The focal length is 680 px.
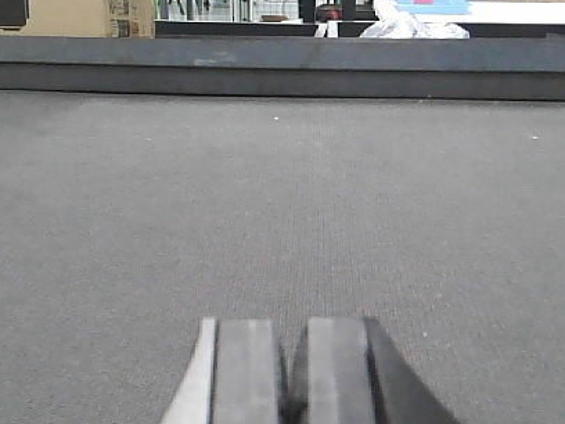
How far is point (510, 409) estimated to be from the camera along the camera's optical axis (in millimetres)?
348

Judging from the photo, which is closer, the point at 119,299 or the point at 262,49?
the point at 119,299

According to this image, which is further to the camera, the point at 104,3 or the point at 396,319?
the point at 104,3

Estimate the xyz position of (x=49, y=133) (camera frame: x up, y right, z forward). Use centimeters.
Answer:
(9.1, -27.0, 79.1)

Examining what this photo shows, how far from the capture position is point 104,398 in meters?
0.358

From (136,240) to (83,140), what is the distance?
0.276m

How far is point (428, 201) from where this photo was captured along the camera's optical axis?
59.9 cm

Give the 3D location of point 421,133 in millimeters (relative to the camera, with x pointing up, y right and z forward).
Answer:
(91, 162, 789)

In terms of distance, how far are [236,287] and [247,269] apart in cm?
2.7

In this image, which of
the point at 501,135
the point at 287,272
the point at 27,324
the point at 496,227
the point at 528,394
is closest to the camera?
the point at 528,394

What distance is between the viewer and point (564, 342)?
40.2cm

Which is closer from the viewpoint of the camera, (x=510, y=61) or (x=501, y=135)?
(x=501, y=135)

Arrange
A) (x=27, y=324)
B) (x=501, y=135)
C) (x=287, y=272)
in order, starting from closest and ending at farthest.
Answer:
(x=27, y=324) < (x=287, y=272) < (x=501, y=135)

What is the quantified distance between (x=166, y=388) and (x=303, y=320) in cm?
9.9

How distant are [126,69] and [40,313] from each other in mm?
590

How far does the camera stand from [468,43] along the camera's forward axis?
35.55 inches

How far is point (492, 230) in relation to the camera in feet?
1.791

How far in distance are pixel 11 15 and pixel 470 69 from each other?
64.2cm

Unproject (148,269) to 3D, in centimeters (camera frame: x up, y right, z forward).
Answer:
(-4.1, -9.5, 48.8)

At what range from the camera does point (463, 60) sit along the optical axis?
2.977 feet

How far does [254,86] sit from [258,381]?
2.887ft

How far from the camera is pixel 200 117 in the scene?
2.826 ft

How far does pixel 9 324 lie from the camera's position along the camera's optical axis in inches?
16.66
